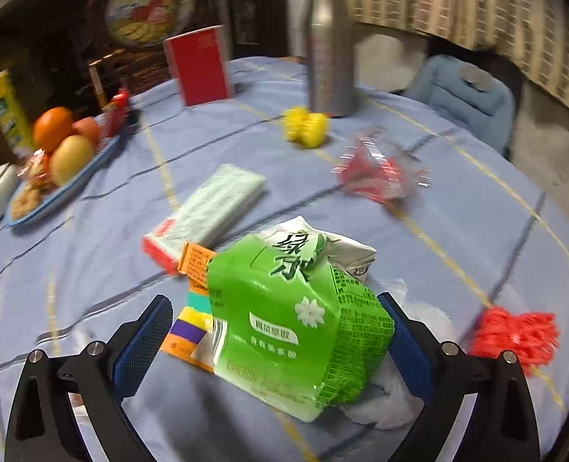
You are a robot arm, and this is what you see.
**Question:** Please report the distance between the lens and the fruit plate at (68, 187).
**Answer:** 23.7 cm, roughly.

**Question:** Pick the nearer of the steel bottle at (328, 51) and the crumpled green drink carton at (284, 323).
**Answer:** The crumpled green drink carton, it seems.

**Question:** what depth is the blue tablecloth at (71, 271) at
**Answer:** 16.8 cm or so.

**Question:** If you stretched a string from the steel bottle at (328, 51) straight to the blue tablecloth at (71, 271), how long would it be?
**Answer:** Approximately 37.3 cm.

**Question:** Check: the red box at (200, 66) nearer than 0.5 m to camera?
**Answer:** yep

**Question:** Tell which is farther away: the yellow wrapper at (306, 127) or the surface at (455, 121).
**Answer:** Looks like the surface at (455, 121).

